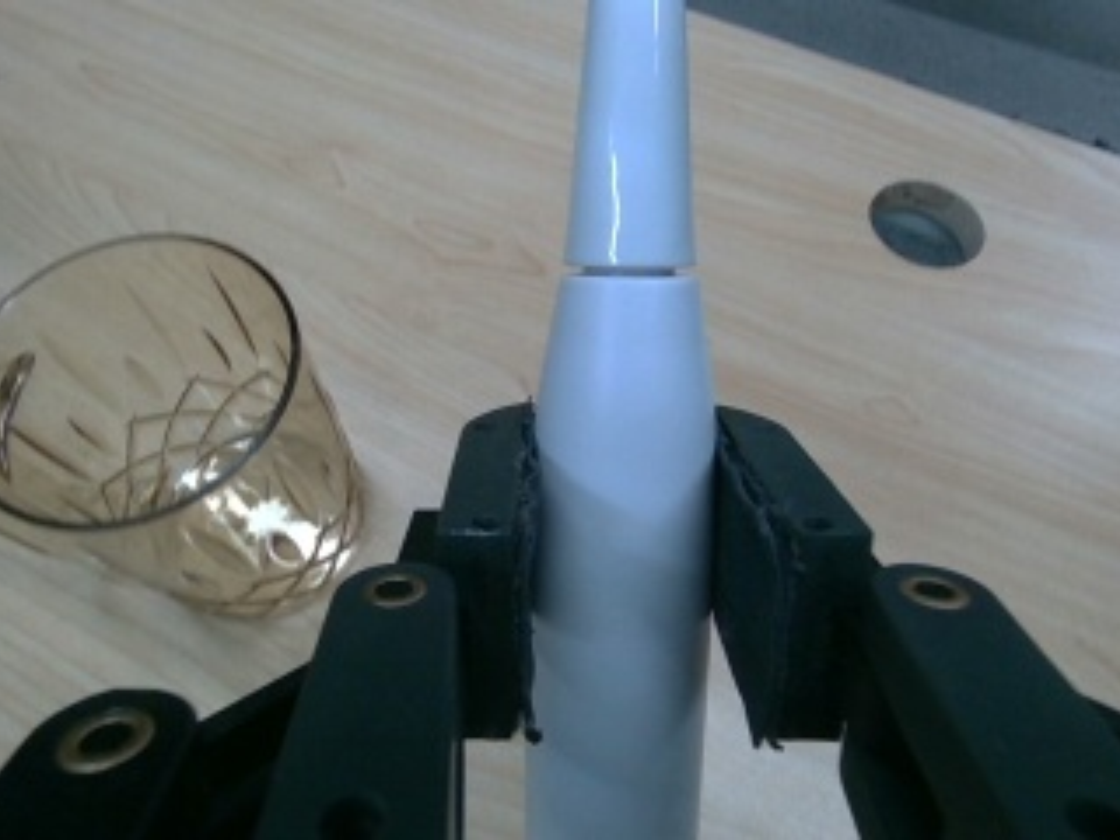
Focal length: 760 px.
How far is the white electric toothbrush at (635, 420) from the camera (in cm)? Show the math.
Real size ~ 2.1 cm
Edges: (537, 418), (712, 422)
Apparent size = sqrt((712 - 537)**2 + (422 - 418)**2) = 175 px
Distance = focal length * real size / apparent size = 760 * 2.1 / 175 = 9.1 cm
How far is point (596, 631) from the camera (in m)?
0.09
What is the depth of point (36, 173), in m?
0.33
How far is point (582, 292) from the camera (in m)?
0.09
